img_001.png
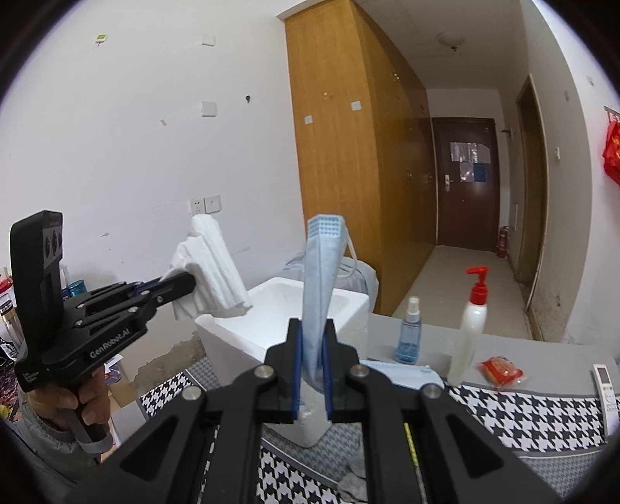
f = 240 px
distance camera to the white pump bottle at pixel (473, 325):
26.7 centimetres.
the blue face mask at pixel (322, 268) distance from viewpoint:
11.4 centimetres.
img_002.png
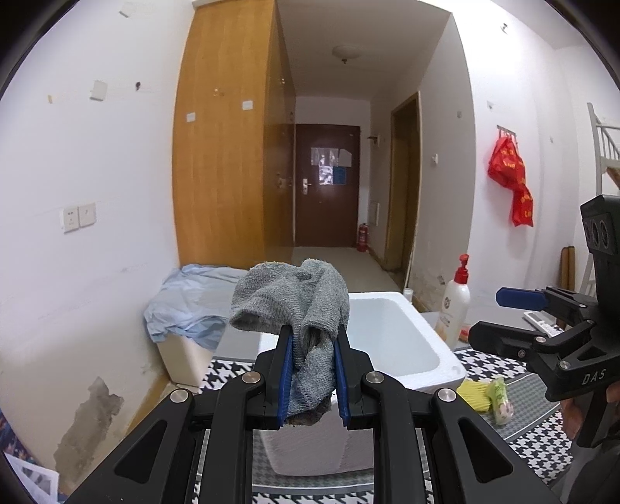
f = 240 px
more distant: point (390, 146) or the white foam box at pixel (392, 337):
Point (390, 146).
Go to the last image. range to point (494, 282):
135.5 centimetres.
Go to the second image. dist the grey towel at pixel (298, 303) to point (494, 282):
182.0 centimetres.
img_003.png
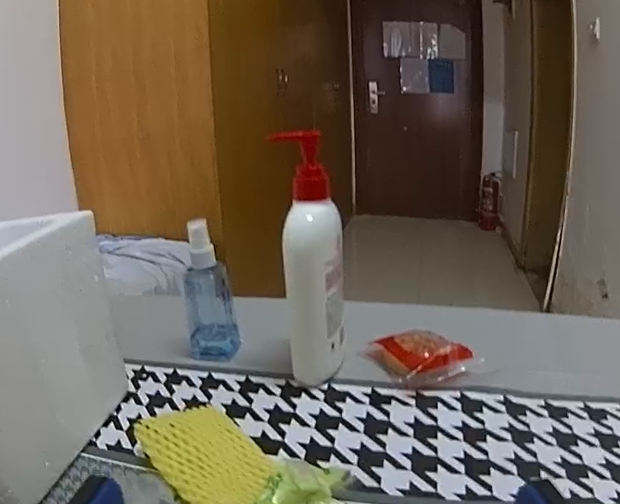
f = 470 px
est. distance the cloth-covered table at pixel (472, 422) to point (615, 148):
141.1 centimetres.
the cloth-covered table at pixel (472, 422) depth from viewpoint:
31.6 centimetres.
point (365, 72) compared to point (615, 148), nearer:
Point (615, 148).
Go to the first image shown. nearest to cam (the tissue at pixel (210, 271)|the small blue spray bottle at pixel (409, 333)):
The tissue.
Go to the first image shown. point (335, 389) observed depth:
7.3 centimetres.
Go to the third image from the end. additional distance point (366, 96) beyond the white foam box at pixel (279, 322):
70.8 centimetres.
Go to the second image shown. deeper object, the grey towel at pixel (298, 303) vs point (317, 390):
The grey towel at pixel (298, 303).
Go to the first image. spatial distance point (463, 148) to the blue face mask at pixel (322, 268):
384.1 centimetres.
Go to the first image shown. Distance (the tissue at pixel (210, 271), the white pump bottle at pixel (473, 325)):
33.2 centimetres.
